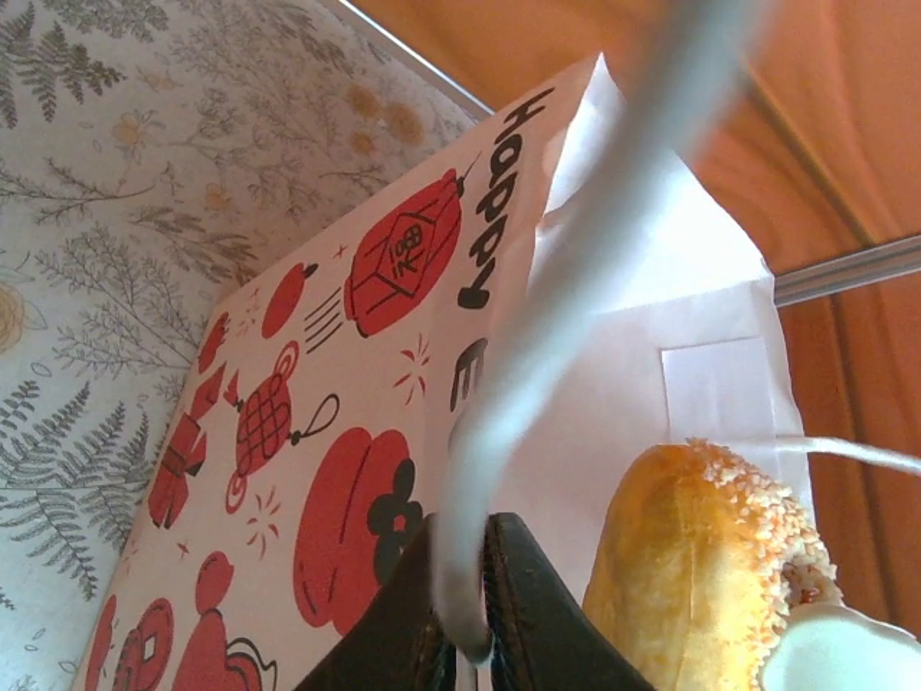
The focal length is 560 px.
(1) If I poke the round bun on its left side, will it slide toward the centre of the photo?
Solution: no
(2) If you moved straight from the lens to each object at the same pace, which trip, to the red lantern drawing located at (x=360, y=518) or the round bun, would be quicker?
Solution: the round bun
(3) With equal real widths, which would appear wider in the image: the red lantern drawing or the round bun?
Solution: the round bun
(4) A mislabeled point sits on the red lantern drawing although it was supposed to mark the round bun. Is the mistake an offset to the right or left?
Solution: left
